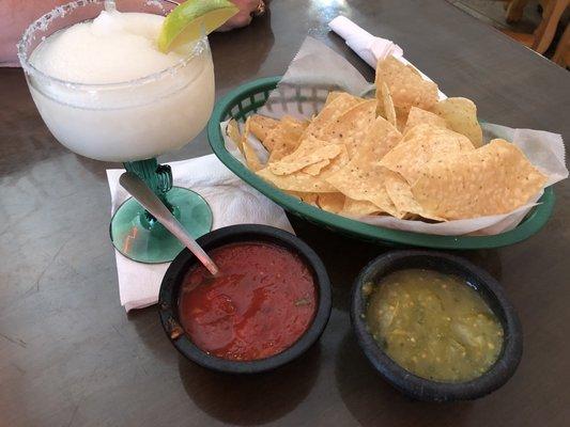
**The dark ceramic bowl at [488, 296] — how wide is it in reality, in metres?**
0.102 metres

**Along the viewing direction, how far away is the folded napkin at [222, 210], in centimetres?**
57.7 centimetres

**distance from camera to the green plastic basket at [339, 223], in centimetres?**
51.9 centimetres

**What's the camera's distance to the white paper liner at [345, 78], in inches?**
25.4 inches

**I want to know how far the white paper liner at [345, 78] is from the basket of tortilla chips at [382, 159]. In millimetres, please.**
113 millimetres

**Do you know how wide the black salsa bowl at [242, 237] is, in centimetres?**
10.2 centimetres

